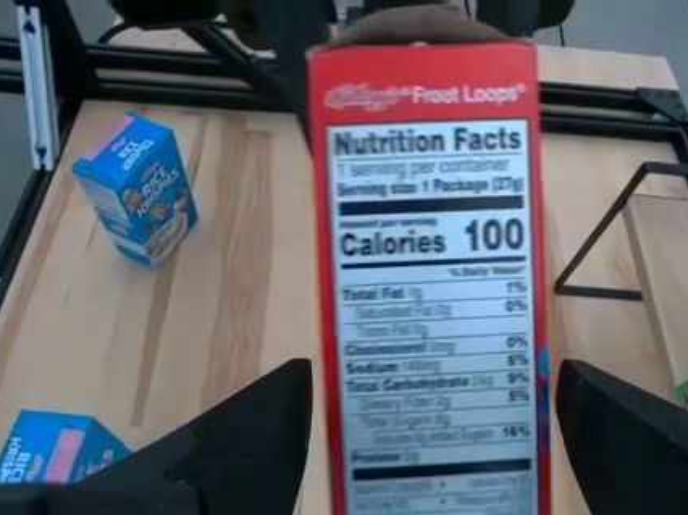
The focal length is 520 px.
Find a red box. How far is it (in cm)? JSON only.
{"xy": [423, 110], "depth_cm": 9.8}
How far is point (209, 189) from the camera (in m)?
0.56
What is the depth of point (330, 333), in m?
0.10
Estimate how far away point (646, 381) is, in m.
0.50
